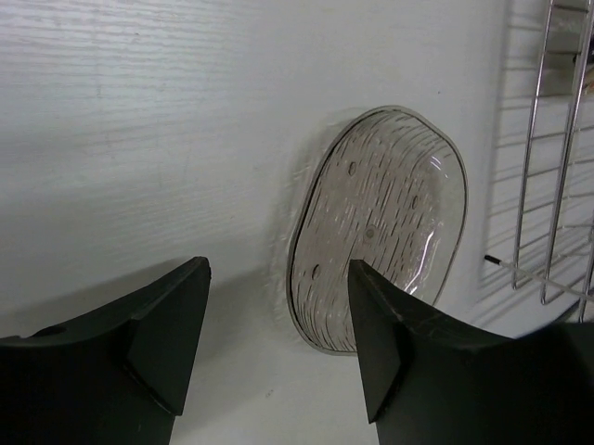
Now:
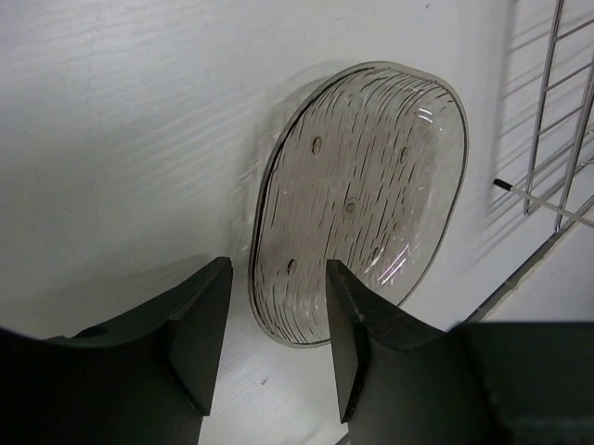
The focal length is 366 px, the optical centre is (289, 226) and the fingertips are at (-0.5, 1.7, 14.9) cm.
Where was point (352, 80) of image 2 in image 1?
[385, 121]
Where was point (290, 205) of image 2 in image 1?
[325, 212]
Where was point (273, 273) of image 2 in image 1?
[301, 272]
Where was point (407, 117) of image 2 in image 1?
[421, 169]
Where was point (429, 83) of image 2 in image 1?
[441, 140]
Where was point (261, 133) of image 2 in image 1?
[314, 143]
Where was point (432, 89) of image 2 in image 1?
[443, 147]
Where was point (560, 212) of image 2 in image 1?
[543, 282]
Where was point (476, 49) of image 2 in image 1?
[473, 136]
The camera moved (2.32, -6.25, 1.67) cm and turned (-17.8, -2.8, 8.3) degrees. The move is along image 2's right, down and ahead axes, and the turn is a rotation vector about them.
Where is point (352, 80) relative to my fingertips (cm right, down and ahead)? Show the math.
Same point in image 1: (385, 121)
Lens distortion: small
With the camera's turn undone = (385, 121) rotated by (17.8, 2.8, -8.3) degrees = (394, -39)
Disparity in y = -39 - 80 = -119 px
Pixels from centre = -39 - 226 = -265 px
Depth = (focal length × move down - pixels from centre × move ahead) / disparity = (366 × (-6.25) - (-265) × 1.67) / (-119) = (-2287.5 - (-442.55)) / (-119) = -1844.95 / (-119) = 15.5 cm
Right of the camera = (x - centre x) × depth / focal length = (352 - 289) × 15.5 / 366 = 2.7 cm
Down from the camera = (y - centre y) × depth / focal length = (80 - 226) × 15.5 / 366 = -6.2 cm
Offset = (right, down, depth) - fingertips = (2.7, -6.2, 15.5) - (-0.5, 1.7, 14.9) = (3.2, -7.9, 0.6) cm
Between the fingers? no
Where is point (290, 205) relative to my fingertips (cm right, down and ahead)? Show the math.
Same point in image 1: (325, 212)
Lens distortion: small
With the camera's turn undone = (325, 212) rotated by (17.8, 2.8, -8.3) degrees = (335, 86)
Disparity in y = 86 - 205 = -119 px
Pixels from centre = 86 - 226 = -140 px
Depth = (focal length × move down - pixels from centre × move ahead) / disparity = (366 × (-6.25) - (-140) × 1.67) / (-119) = (-2287.5 - (-233.8)) / (-119) = -2053.7 / (-119) = 17.3 cm
Right of the camera = (x - centre x) × depth / focal length = (290 - 289) × 17.3 / 366 = 0.0 cm
Down from the camera = (y - centre y) × depth / focal length = (205 - 226) × 17.3 / 366 = -1.0 cm
Offset = (right, down, depth) - fingertips = (0.0, -1.0, 17.3) - (-0.5, 1.7, 14.9) = (0.5, -2.7, 2.4) cm
Between the fingers? no
